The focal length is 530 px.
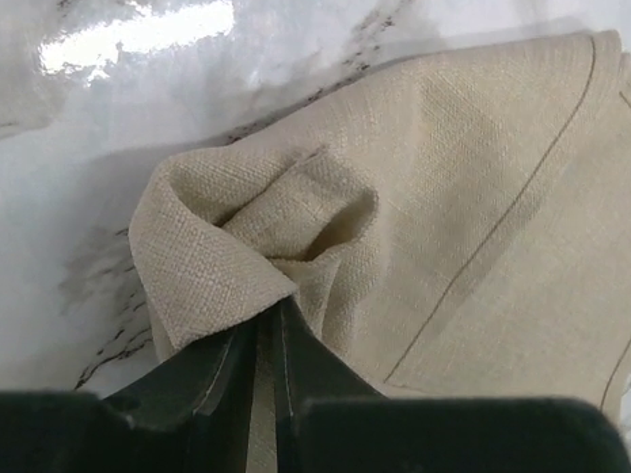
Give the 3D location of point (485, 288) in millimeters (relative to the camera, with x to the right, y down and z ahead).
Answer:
(68, 21, 216)

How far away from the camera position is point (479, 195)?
0.648 ft

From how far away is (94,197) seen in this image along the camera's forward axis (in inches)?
5.04

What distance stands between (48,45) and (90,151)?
2.5cm

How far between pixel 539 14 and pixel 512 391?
161mm

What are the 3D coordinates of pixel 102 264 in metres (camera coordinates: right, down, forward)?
(-0.055, 0.007, 0.133)

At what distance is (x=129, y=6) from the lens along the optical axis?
122mm

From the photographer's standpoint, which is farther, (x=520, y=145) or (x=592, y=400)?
(x=592, y=400)

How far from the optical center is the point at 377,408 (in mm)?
33

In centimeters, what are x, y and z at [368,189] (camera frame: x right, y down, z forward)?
(1.6, -1.4, 16.2)

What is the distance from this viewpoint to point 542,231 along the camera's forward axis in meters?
0.225

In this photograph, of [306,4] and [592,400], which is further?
[592,400]

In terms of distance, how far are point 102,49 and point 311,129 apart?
2.23 inches

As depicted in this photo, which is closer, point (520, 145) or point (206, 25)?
point (206, 25)

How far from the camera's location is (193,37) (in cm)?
13.1

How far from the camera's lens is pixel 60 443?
3.5cm

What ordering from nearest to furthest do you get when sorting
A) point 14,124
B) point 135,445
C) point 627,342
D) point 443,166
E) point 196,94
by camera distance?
1. point 135,445
2. point 14,124
3. point 196,94
4. point 443,166
5. point 627,342

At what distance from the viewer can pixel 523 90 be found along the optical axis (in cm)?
19.3

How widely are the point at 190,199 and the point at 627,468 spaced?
0.116 meters

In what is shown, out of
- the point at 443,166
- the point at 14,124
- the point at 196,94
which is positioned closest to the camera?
the point at 14,124

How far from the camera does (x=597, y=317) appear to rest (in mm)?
270

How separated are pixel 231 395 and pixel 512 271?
160 mm

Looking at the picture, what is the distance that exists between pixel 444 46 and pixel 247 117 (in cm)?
7.4
